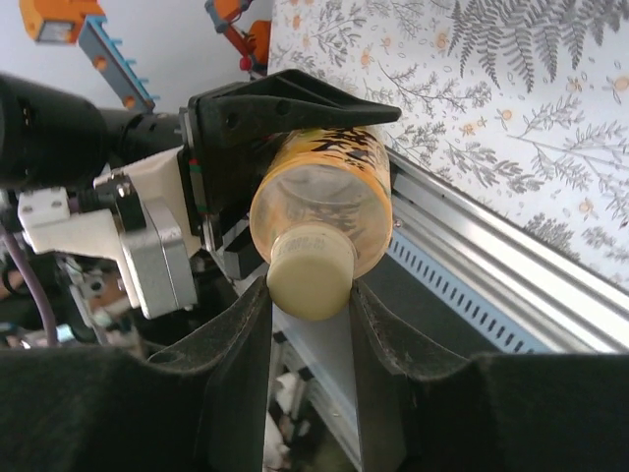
As the crow flies, the amber bottle at [320, 182] to point [26, 365] is 144 millimeters.
As the crow flies, point [454, 87] to the pale bottle cap at [310, 270] is 341 millimeters.
As the crow flies, point [3, 264] to point [268, 88] is 687 millimeters.
As the crow flies, point [580, 38] to point [164, 206] is 332 millimeters.
Comparing the amber bottle at [320, 182] and the pale bottle cap at [310, 270], the more distant object is the amber bottle.
Looking at point [454, 87] and point [590, 39], what sits nearer the lens is point [590, 39].
Measured from the camera, point [580, 38] is 299 millimeters away.
The z-distance from the camera to point [3, 264] is 660 millimeters.
